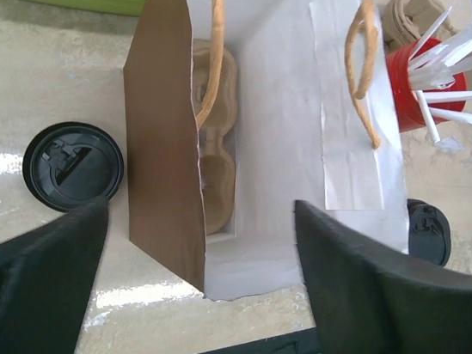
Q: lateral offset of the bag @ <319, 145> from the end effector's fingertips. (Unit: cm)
8 cm to the right.
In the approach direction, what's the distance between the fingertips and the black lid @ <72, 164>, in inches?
About 6 in.
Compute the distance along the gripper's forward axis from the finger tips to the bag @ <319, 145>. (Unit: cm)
About 8 cm.
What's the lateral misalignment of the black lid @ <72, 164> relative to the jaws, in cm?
14 cm to the left.
